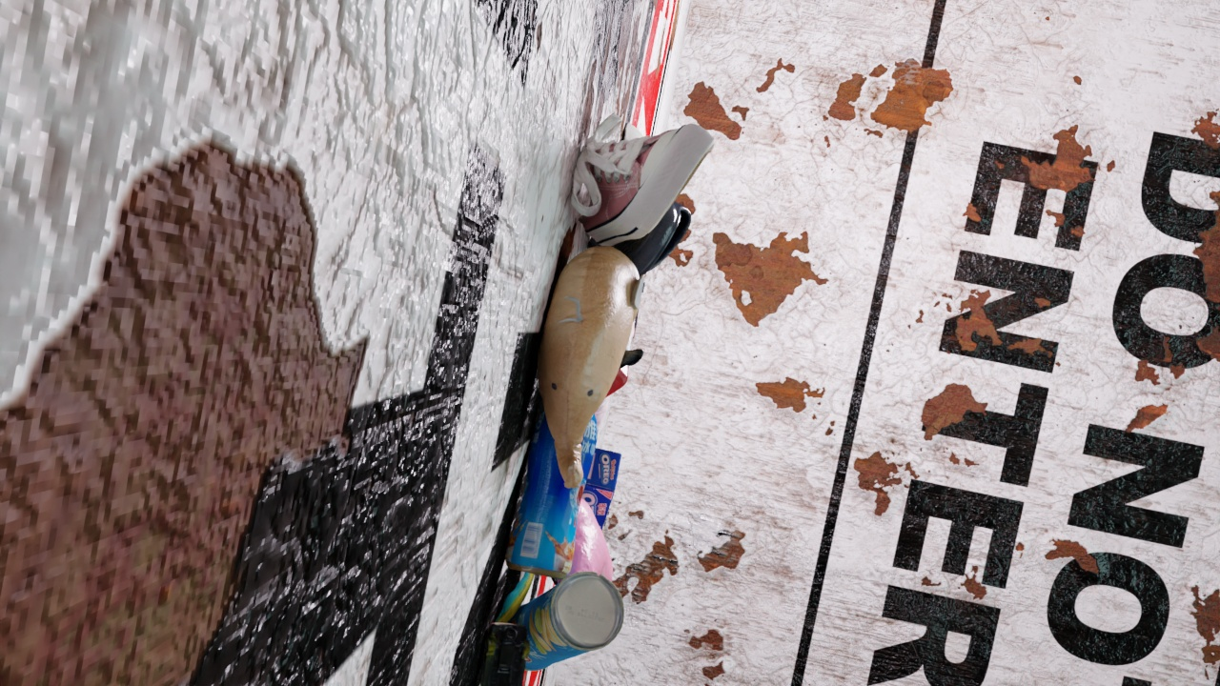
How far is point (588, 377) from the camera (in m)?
0.750
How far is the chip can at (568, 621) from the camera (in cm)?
86.6
